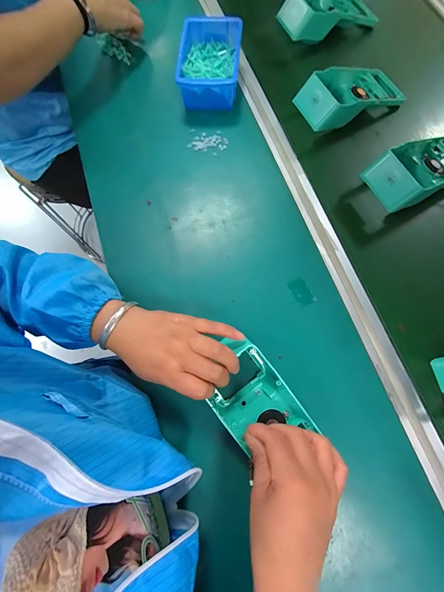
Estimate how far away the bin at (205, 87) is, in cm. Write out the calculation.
Edges: (212, 17), (203, 110)
Actual size: about 16.2 cm
Size in the image = sqrt((212 - 203)^2 + (110 - 17)^2) = 93 px
Focal length: about 260 px
Depth = focal length * actual size / size in the image = 260 * 16.2 / 93 = 45.3 cm
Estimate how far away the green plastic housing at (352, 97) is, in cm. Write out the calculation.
Edges: (298, 110), (387, 77)
Actual size: about 16.0 cm
Size in the image = sqrt((387 - 298)^2 + (110 - 77)^2) = 95 px
Depth = focal length * actual size / size in the image = 260 * 16.0 / 95 = 43.8 cm
